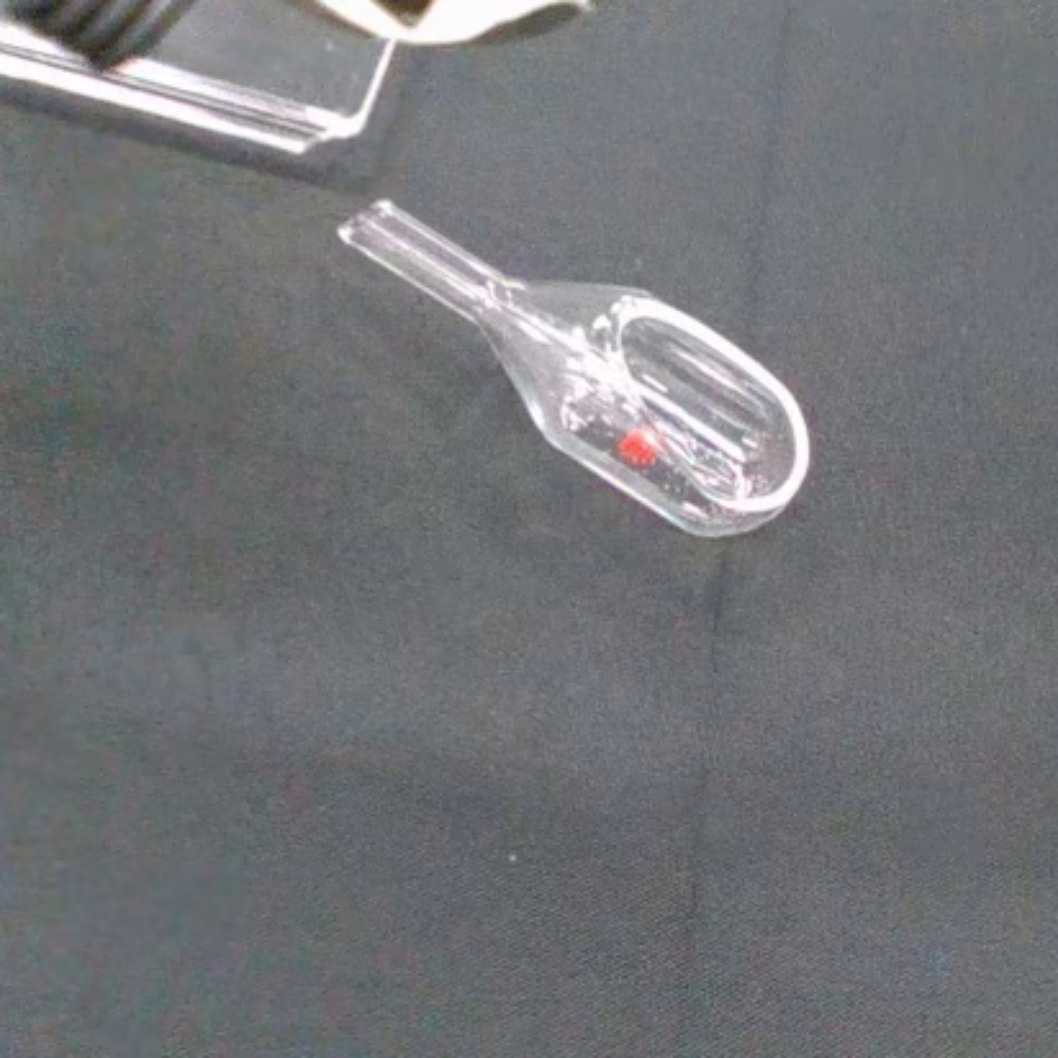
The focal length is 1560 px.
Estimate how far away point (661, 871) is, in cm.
27.2
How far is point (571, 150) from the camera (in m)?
0.364
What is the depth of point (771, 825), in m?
0.283
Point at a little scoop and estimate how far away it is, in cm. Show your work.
Pixel: (648, 404)
Edge pixels: (366, 211), (795, 497)
Size in the image = √((795 - 366)² + (497 - 211)²) = 516 px
True size ≈ 10.6 cm
Distance = focal length · true size / size in the image = 1560 · 10.6 / 516 = 32.0 cm
